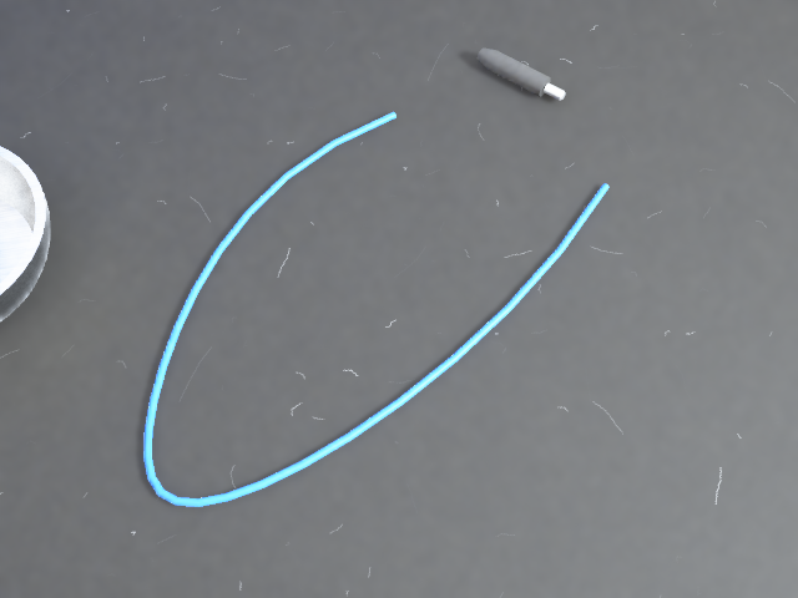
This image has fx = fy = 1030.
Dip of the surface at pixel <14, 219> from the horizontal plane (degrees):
1 deg
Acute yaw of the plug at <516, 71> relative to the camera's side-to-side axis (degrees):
36 deg
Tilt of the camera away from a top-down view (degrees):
31 deg
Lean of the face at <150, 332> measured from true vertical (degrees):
90 deg
